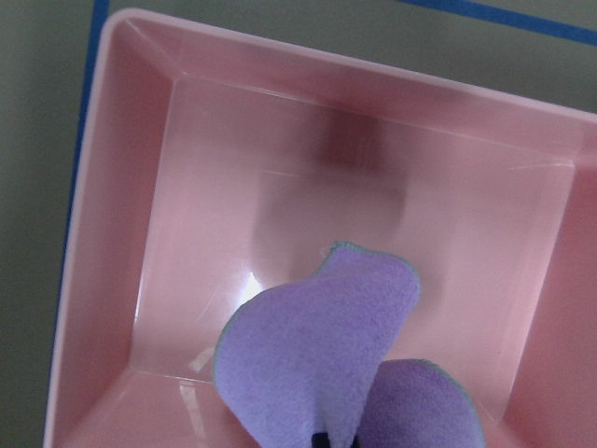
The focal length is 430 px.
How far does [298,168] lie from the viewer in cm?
31.0

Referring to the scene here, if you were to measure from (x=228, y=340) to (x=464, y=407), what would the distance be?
0.350 feet

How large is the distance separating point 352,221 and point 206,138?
0.394ft

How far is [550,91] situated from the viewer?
12.40 inches

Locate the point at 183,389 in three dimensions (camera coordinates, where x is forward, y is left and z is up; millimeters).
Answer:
(324, 87, -125)

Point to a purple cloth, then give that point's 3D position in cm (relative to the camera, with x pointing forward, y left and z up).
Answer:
(317, 359), at (15.5, -0.6, -4.9)

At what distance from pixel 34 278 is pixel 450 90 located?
0.307 meters

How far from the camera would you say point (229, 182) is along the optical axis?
308 millimetres

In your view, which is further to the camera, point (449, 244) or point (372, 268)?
point (449, 244)

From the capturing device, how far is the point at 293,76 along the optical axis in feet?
0.799

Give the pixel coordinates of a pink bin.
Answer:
(121, 232)

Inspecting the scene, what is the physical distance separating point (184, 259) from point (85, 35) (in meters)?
0.168

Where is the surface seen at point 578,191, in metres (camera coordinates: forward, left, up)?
(0.317, -0.206, 0.023)

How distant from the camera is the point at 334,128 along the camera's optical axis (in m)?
0.306

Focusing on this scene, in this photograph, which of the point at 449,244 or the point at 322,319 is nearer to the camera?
the point at 322,319

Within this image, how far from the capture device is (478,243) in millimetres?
326

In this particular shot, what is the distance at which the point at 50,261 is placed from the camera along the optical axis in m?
0.315

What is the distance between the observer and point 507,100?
0.684ft

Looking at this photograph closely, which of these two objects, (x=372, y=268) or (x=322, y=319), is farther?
(x=372, y=268)
